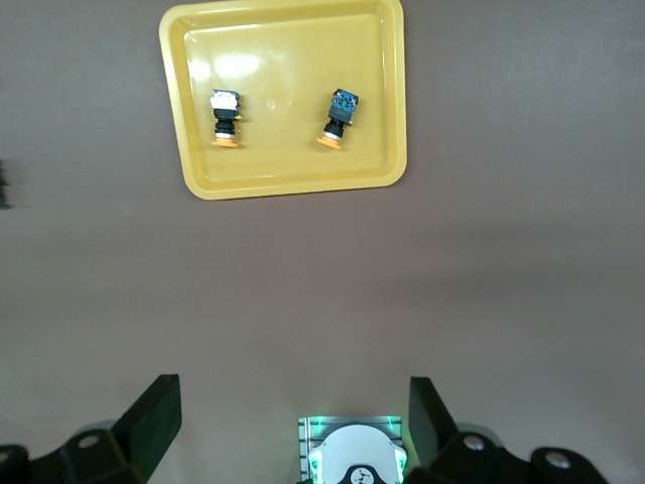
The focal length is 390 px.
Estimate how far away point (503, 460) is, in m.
0.101
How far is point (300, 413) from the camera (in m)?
0.729
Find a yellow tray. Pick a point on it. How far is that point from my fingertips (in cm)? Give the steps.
Where the fingertips would meet: at (299, 385), depth ≈ 16.4 cm
Yellow tray: at (283, 52), depth ≈ 56.2 cm
Forward = object depth - fingertip depth = 56.2 - 16.4 = 39.8 cm
Right of the fingertips ≈ -4.9 cm
Down from the fingertips ≈ -33.6 cm
Straight-line distance = sqrt(forward^2 + right^2 + down^2) = sqrt(39.8^2 + (-4.9)^2 + (-33.6)^2) = 52.3 cm
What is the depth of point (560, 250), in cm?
63.6
